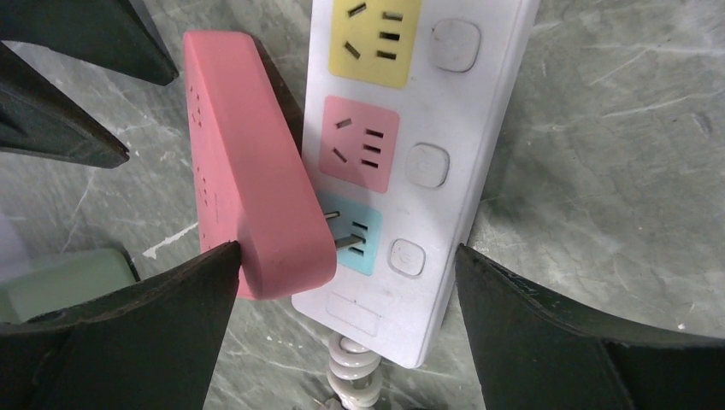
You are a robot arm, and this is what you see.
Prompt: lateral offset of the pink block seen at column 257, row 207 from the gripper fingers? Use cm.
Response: left: 3.3 cm

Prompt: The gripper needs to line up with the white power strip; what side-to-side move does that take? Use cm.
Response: right: 2.5 cm

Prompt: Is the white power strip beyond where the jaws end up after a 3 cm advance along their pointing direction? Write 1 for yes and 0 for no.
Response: 1

